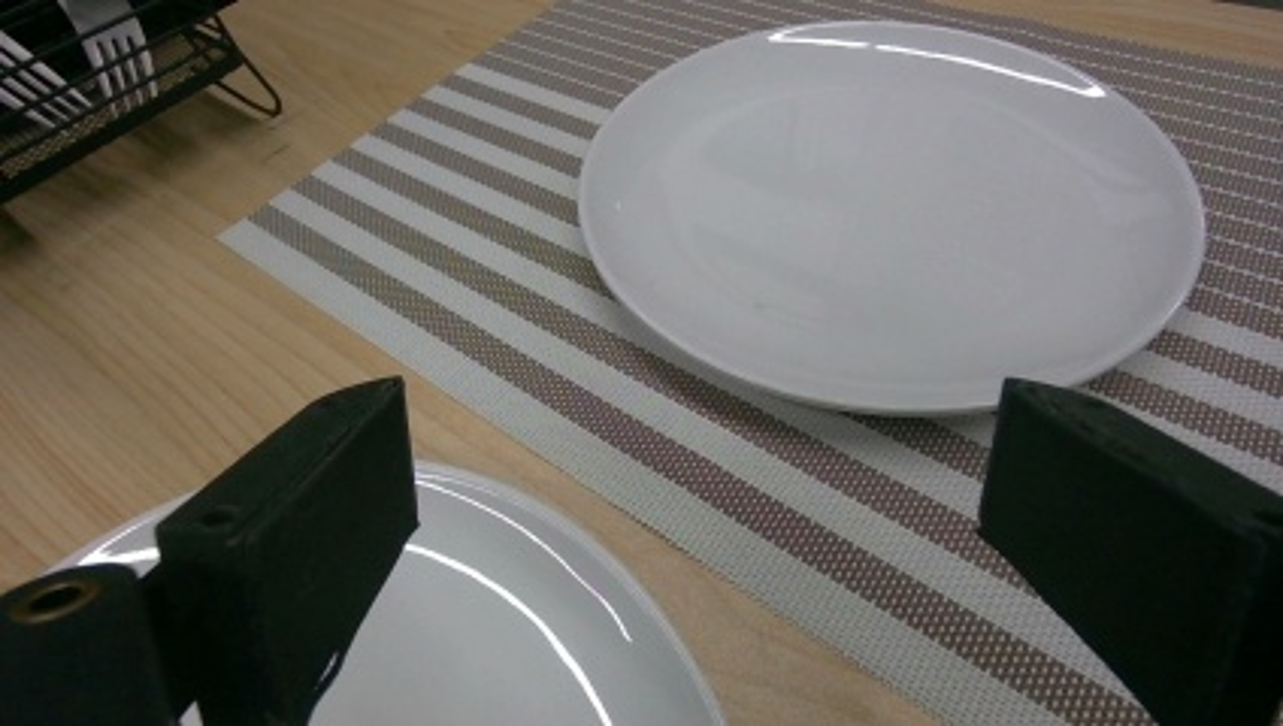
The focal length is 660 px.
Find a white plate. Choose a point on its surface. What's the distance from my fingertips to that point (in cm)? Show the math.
Where the fingertips would meet: pixel (691, 400), depth ~ 11.2 cm
White plate: pixel (894, 213), depth ~ 23.4 cm
Forward = object depth - fingertip depth = 23.4 - 11.2 = 12.2 cm
Right of the fingertips ~ 8.2 cm
Down from the fingertips ~ -6.0 cm
Distance = sqrt(forward**2 + right**2 + down**2) = sqrt(12.2**2 + 8.2**2 + (-6.0)**2) = 15.9 cm
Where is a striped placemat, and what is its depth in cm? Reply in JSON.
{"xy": [818, 500], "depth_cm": 17.7}
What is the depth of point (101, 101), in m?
0.264
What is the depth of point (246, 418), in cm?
21.4
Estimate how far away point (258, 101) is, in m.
0.333
